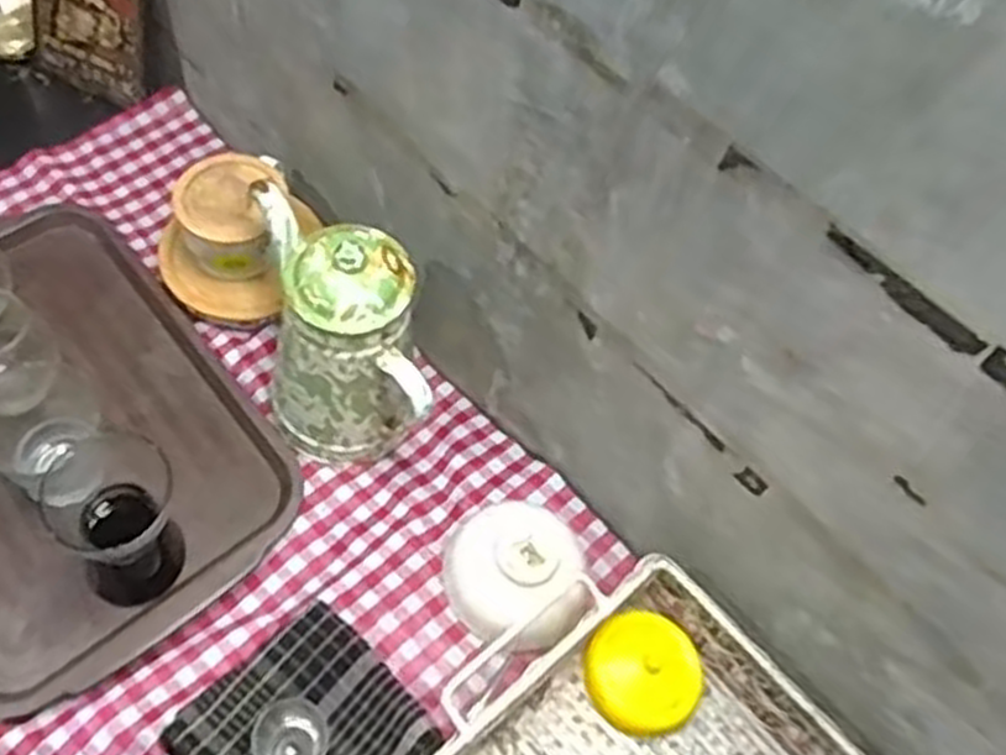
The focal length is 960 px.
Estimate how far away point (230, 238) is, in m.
0.823
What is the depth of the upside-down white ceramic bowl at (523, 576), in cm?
71.5
